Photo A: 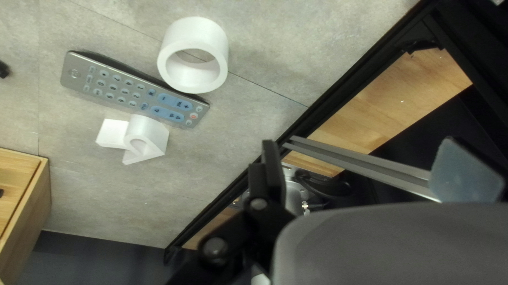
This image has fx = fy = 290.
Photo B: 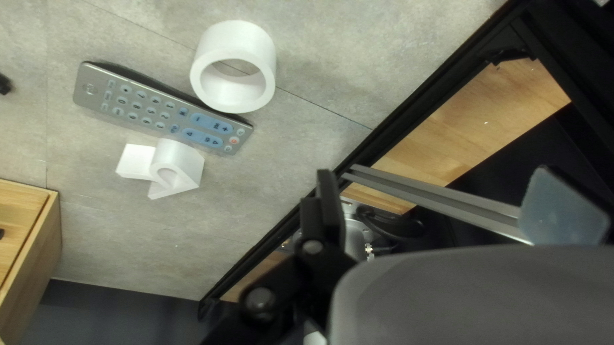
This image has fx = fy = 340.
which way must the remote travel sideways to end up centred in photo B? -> right
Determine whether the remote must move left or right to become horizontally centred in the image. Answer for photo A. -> right
